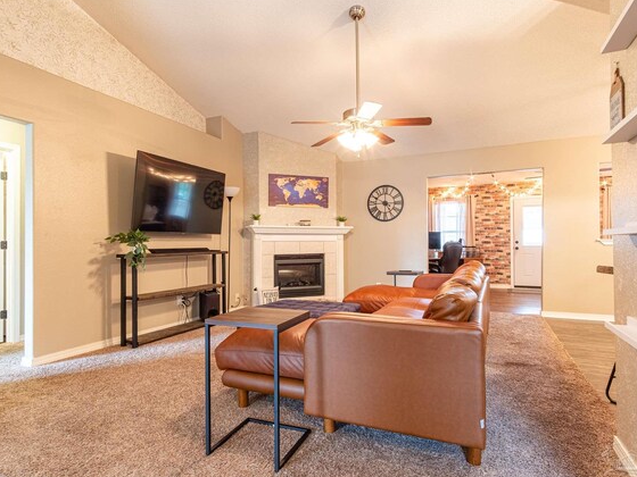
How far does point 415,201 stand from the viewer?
20.7 feet

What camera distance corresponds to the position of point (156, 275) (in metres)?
4.28

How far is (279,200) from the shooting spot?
233 inches

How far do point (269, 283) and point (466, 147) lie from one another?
12.3ft

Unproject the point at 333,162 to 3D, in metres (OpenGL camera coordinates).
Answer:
(0.26, 1.33, -6.49)

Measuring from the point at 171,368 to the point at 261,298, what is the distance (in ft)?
8.53

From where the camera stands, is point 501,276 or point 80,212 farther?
point 501,276

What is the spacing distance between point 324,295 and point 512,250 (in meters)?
5.11

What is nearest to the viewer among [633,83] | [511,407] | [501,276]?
[633,83]

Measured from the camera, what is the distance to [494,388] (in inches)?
105

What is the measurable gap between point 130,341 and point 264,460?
8.84ft

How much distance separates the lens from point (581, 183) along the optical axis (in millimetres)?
5298

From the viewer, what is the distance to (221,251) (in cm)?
501

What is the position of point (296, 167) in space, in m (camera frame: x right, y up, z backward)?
(-0.38, 1.18, -6.08)

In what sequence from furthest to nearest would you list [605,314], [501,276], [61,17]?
[501,276] > [605,314] > [61,17]

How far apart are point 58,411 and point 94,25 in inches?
146

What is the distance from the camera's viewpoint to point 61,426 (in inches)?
81.1

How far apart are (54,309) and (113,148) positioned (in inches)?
67.5

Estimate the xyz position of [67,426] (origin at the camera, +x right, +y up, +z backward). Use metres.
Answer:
(-1.45, -1.09, -2.06)

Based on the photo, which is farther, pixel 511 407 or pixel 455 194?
pixel 455 194

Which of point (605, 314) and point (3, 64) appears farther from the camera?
point (605, 314)

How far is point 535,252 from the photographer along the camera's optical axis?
861cm

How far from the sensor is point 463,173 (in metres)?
5.96
